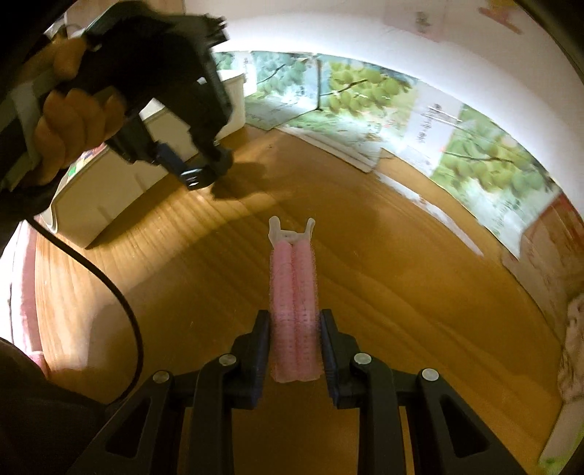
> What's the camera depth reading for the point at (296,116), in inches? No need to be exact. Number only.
12
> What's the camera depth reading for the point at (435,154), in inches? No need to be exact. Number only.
9
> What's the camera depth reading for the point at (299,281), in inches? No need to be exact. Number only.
5
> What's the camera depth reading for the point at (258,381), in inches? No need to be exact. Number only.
3
